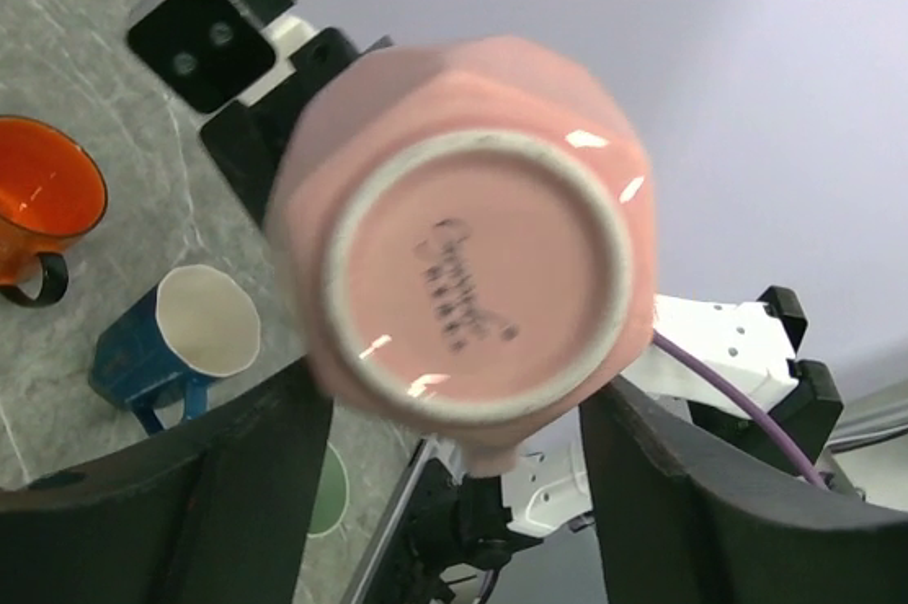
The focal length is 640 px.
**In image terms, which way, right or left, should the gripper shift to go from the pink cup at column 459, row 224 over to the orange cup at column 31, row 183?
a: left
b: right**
a: left

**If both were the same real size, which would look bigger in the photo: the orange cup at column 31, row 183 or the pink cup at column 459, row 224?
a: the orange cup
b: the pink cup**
b: the pink cup

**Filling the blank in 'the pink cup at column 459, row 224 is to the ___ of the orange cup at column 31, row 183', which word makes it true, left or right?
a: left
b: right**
b: right

